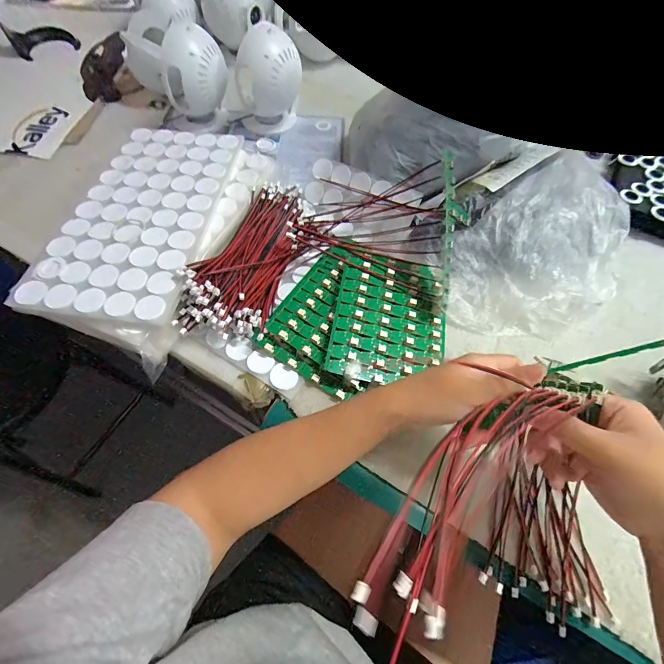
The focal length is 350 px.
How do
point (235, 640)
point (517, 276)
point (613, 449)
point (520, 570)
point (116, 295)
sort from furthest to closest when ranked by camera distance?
point (517, 276)
point (116, 295)
point (520, 570)
point (235, 640)
point (613, 449)

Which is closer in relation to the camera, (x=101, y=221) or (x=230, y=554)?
(x=230, y=554)

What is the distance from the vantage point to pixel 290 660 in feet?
0.921

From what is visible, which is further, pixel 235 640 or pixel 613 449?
pixel 235 640

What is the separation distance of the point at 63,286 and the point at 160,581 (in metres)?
0.292

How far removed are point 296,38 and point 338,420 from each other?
744 millimetres

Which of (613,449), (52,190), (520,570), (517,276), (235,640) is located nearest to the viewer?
(613,449)

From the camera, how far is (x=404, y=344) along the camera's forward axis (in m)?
0.374

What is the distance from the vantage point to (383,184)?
0.439m

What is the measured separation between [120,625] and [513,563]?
0.294 meters

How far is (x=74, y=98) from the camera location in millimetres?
779

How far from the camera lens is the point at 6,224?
473 mm

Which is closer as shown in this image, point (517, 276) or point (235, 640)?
point (235, 640)

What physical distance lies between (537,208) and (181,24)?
0.527 metres

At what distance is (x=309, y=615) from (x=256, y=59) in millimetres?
673

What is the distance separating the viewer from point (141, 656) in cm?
20.2

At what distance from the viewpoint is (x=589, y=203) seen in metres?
0.405

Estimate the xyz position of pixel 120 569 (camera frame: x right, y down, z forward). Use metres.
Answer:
(-0.135, 0.152, 0.221)

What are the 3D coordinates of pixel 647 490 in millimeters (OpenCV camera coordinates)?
(188, 94, 207)

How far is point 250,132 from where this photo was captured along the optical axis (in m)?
0.583

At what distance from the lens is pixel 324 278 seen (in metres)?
0.412

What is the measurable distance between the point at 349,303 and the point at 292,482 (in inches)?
7.46

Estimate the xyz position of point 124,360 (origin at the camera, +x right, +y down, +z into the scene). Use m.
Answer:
(-0.318, 0.044, 0.530)
